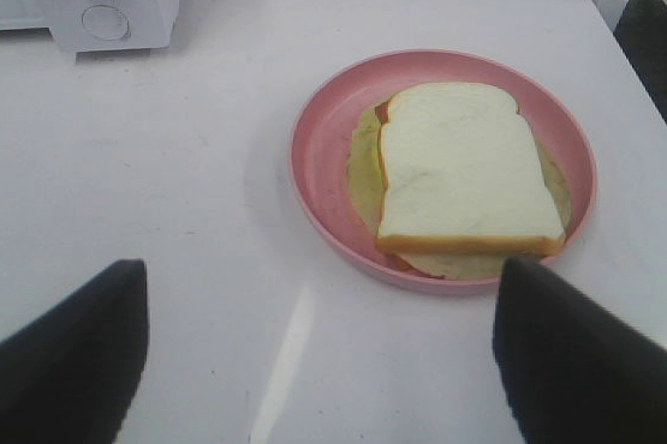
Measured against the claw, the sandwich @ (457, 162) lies right.
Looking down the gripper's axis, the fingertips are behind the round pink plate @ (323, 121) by 13 inches.
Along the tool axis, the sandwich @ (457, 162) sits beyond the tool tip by 10 inches.
